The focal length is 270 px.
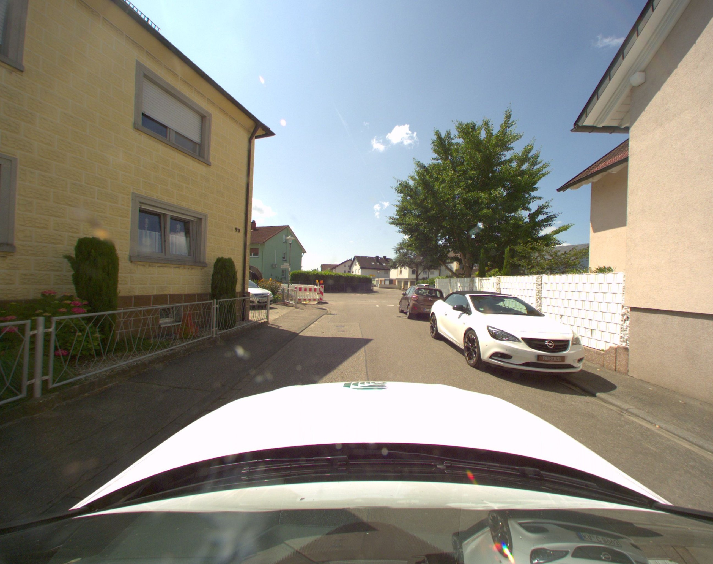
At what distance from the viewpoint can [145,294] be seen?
20.2ft

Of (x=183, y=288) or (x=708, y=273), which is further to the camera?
(x=183, y=288)

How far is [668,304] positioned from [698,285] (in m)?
0.46

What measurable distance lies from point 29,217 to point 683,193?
10443 millimetres

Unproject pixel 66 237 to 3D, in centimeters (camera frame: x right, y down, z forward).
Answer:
(-538, -77, 487)

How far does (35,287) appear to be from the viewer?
4.52 metres

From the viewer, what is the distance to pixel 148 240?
255 inches

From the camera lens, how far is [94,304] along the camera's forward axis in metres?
4.59

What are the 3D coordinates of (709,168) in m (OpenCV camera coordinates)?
(4.97, -1.57, 3.81)

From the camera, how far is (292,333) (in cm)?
780

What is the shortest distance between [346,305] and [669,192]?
14.6m

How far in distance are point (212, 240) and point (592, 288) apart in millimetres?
9794

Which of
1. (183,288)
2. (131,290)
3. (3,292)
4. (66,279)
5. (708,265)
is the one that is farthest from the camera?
(183,288)

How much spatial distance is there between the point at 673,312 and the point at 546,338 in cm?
194

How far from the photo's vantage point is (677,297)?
4.14m

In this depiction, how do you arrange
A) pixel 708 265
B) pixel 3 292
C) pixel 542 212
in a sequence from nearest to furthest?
1. pixel 708 265
2. pixel 3 292
3. pixel 542 212

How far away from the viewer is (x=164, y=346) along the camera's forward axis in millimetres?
5249

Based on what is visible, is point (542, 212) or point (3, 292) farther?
point (542, 212)

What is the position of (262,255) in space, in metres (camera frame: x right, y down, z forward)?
(-13.72, -3.46, 37.12)

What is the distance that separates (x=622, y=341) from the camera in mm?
5215

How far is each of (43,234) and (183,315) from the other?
2.67 meters

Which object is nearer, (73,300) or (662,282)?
(662,282)

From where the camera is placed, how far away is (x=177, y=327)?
699cm
